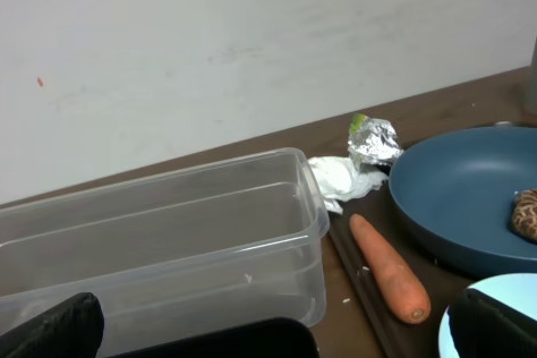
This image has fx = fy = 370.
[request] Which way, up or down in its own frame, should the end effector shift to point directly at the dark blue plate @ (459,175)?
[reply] Down.
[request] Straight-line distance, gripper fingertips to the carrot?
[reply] 193 mm.
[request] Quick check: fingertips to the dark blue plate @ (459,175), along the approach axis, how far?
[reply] 283 mm.
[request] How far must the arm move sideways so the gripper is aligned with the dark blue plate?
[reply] Right by 194 mm.
